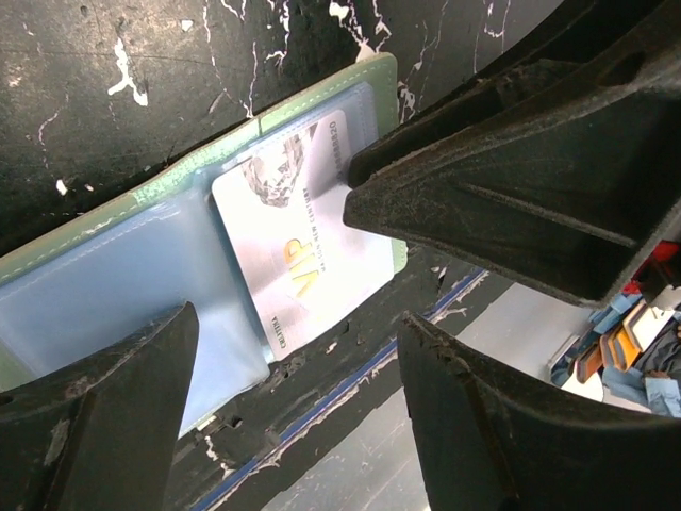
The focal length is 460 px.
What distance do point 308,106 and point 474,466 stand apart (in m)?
0.112

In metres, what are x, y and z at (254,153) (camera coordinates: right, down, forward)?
(-0.026, -0.031, 0.138)

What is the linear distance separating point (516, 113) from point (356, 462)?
301 millimetres

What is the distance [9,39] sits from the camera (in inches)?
3.44

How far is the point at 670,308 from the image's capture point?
13.1cm

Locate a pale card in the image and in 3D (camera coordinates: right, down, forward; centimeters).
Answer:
(310, 250), at (-1.2, -0.2, 17.1)

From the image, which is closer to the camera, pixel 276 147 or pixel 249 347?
pixel 276 147

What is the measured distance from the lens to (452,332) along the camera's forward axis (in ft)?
1.124

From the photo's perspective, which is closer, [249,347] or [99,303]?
[99,303]

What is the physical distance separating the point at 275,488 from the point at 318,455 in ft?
0.114

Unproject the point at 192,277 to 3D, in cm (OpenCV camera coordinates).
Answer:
(-4.7, 0.7, 14.1)

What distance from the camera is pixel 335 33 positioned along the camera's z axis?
0.475 feet

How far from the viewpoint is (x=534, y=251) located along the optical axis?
14.2cm

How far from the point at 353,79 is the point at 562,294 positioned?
0.306 ft

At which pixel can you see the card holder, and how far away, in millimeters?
[81,282], 117 millimeters

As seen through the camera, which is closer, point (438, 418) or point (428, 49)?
point (438, 418)

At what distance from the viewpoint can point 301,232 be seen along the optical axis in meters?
0.164

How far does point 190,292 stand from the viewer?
0.472 feet

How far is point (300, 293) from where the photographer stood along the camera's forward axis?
0.585 ft
